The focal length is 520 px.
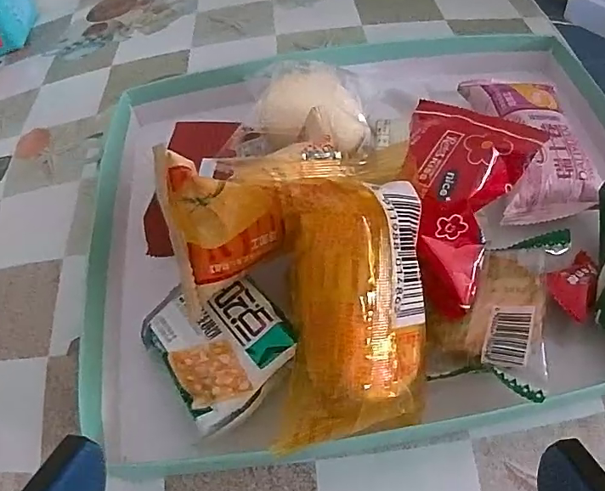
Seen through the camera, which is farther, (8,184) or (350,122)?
(8,184)

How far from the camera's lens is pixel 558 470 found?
90mm

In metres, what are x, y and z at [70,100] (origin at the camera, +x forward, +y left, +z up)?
(0.367, 0.179, 0.115)

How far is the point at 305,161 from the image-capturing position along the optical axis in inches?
8.03

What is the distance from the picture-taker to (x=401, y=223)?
17.3 cm

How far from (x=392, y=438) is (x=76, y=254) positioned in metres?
0.200

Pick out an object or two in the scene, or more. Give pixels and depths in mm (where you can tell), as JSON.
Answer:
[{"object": "red packet", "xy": [456, 199], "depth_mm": 191}, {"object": "shallow tray", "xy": [116, 284], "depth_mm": 255}, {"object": "pink packet", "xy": [550, 154]}, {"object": "orange-yellow cake", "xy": [359, 318], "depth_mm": 169}, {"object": "clear-wrapped biscuit", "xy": [503, 313]}, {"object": "green-and-white packet", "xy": [223, 352], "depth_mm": 204}]

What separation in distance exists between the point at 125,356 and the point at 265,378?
0.083 m

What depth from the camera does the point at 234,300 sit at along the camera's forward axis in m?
0.217

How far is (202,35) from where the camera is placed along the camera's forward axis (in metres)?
0.393

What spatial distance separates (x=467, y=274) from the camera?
0.201 meters

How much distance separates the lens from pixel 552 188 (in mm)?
231

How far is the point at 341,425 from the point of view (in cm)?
17.1

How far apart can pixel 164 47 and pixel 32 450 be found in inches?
12.26

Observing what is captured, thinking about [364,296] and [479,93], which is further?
[479,93]

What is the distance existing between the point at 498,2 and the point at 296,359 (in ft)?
1.177

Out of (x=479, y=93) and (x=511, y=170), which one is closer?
(x=511, y=170)

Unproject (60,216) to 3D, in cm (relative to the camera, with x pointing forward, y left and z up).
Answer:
(29.9, 14.9, 2.0)
